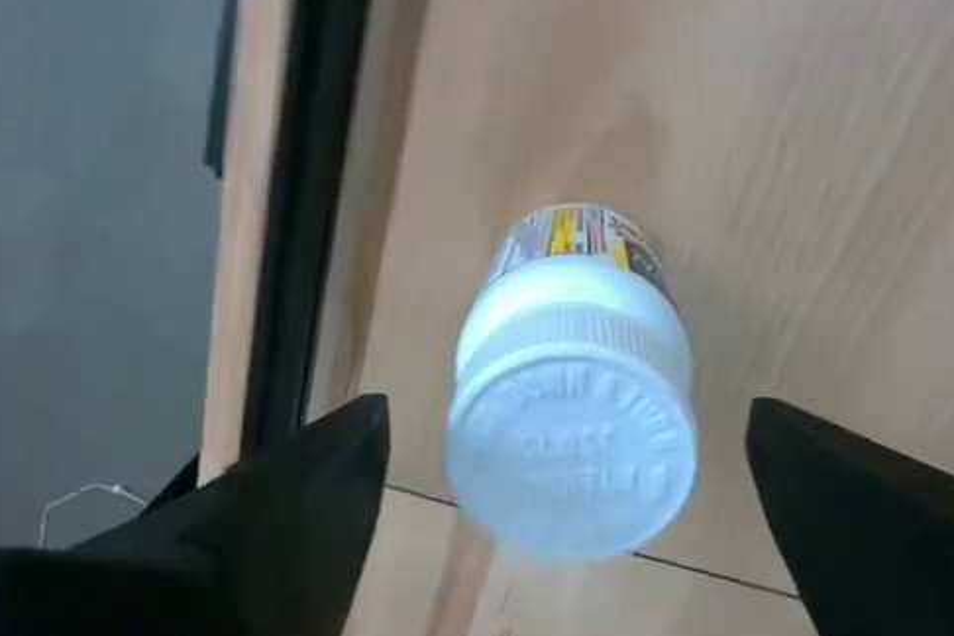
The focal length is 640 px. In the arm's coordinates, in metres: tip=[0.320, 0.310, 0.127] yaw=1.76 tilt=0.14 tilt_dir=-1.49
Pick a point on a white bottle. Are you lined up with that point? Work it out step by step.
White bottle: pixel (578, 415)
Spot straight below the gripper: (585, 401)
Error right in the image ≈ -0.002 m
Error up in the image ≈ -0.004 m
Image right, in the arm's axes = (cos(yaw), sin(yaw)) = (cos(1.76), sin(1.76)) = (-0.188, 0.982)
Image up, in the arm's axes = (-sin(yaw), cos(yaw)) = (-0.982, -0.188)
Move = error right · image right + error up · image up = -0.002 · (-0.188, 0.982) + (-0.004) · (-0.982, -0.188) = (0.004, -0.001) m
Goal = tip + move = (0.320, 0.310) + (0.004, -0.001) = (0.324, 0.309) m
Length of the move = √(0.004² + (-0.001)²) = 0.004 m
Lined up (within 0.02 m)? 0.004 < 0.02, so yes
